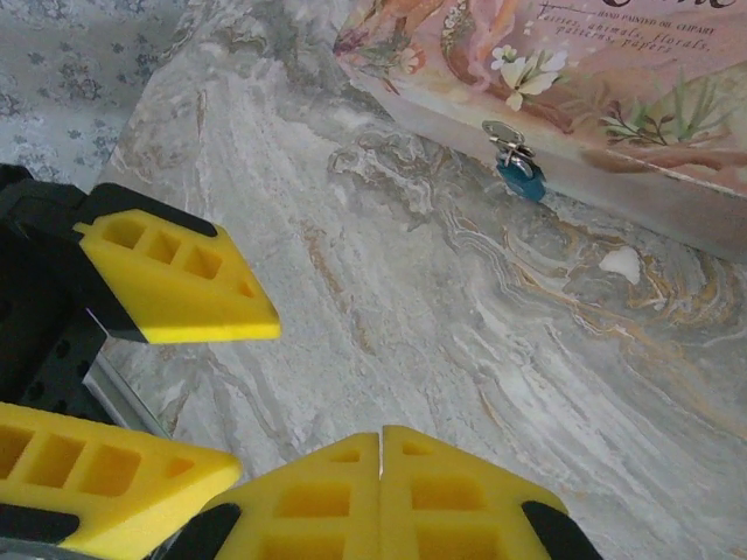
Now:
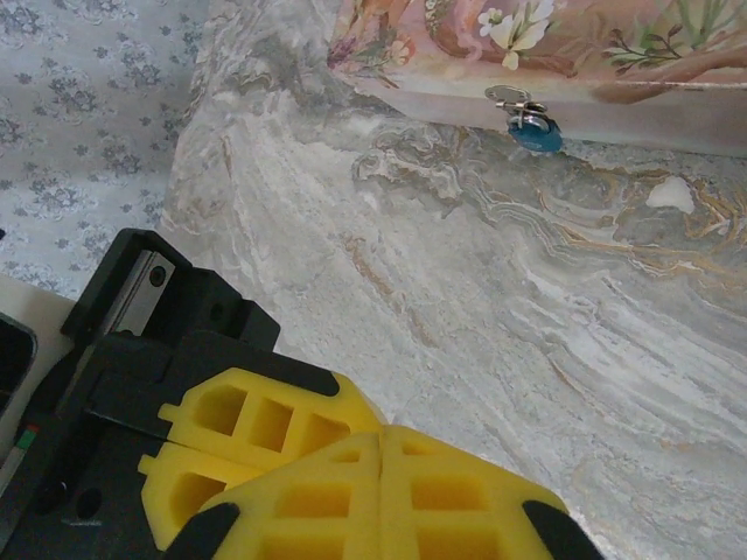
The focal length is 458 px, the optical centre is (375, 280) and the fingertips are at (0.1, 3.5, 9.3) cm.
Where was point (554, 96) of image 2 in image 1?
[546, 146]
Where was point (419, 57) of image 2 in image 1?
[427, 71]
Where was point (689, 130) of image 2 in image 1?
[654, 209]
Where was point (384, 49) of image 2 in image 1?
[394, 53]
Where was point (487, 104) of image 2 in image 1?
[479, 134]
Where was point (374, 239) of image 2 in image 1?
[335, 234]
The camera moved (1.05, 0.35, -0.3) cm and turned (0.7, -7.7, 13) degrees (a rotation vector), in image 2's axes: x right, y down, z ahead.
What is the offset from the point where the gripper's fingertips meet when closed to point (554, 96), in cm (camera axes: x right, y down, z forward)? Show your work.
Match in image 1: (546, 146)
Lens distortion: small
Without the rotation = (546, 146) rotated by (-0.7, 7.7, -13) degrees = (582, 101)
Shift in x = 582 − 554 = 28 px
Pixels from centre = 582 − 375 = 207 px
Depth = (focal length × move right − pixels from centre × move ahead) ÷ shift = (458 × 1.05 − 207 × (-0.3)) ÷ 28 = (480.9 − (-62.1)) ÷ 28 = 543 ÷ 28 = 19.4 cm
Right of the camera ≈ 7.7 cm
Down from the camera ≈ -7.9 cm
Offset = (right, down, depth) − fingertips = (7.7, -7.9, 19.4) − (0.1, 3.5, 9.3) = (7.6, -11.4, 10.1) cm
Would closing now pinch that exact spot? no
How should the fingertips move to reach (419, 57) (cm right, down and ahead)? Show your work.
Match in image 1: (427, 71)
Lens distortion: small
Without the rotation = (427, 71) rotated by (-0.7, 7.7, -13) degrees = (441, 61)
Shift in x = 441 − 419 = 22 px
Pixels from centre = 441 − 375 = 66 px
Depth = (focal length × move right − pixels from centre × move ahead) ÷ shift = (458 × 1.05 − 66 × (-0.3)) ÷ 22 = (480.9 − (-19.8)) ÷ 22 = 500.7 ÷ 22 = 22.8 cm
Right of the camera = (x − centre x) × depth ÷ focal length = (419 − 375) × 22.8 ÷ 458 = 2.2 cm
Down from the camera = (y − centre y) × depth ÷ focal length = (57 − 280) × 22.8 ÷ 458 = -11.1 cm
Offset = (right, down, depth) − fingertips = (2.2, -11.1, 22.8) − (0.1, 3.5, 9.3) = (2.1, -14.6, 13.5) cm
Would closing now pinch that exact spot? no
